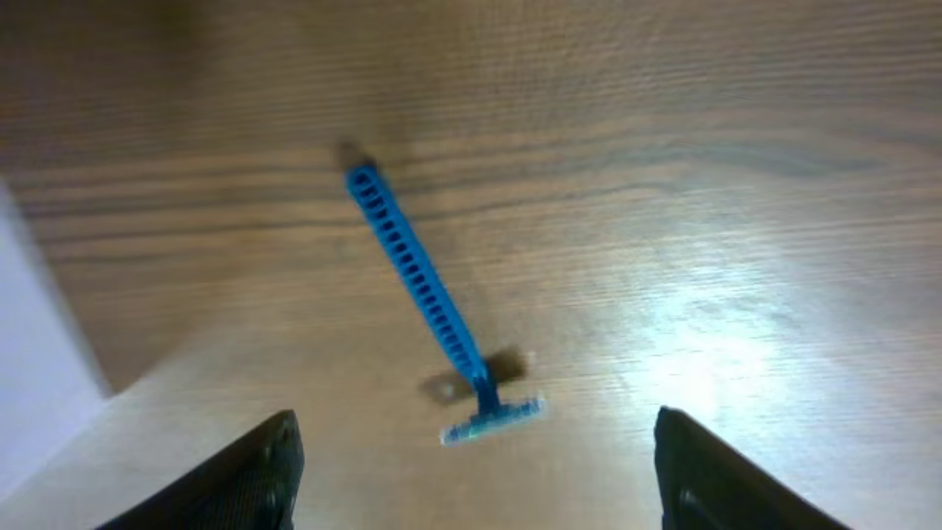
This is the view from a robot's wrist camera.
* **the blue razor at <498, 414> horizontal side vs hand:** Right
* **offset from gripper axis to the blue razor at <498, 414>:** 12 millimeters right / 62 millimeters down
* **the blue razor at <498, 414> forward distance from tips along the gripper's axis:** 75 millimeters
